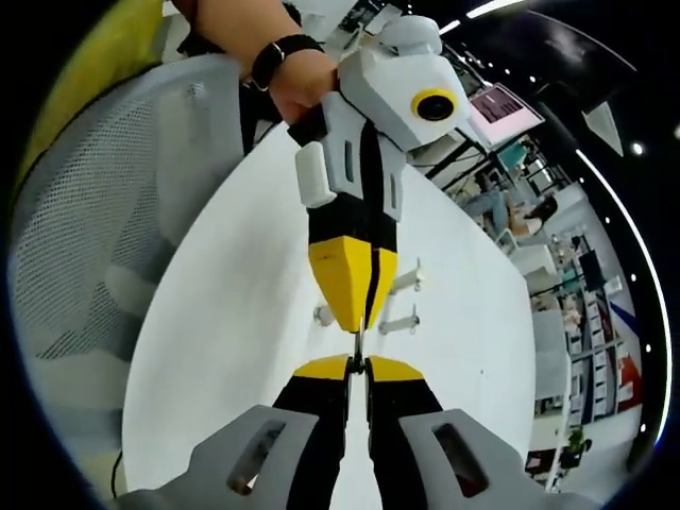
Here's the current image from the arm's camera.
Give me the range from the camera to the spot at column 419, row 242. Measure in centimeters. Looks like 43.2 centimeters.
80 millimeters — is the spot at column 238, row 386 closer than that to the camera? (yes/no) no
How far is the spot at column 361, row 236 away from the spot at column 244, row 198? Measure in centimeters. I get 22.0 centimeters.
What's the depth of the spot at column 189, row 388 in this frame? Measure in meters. Its depth is about 0.145 meters.
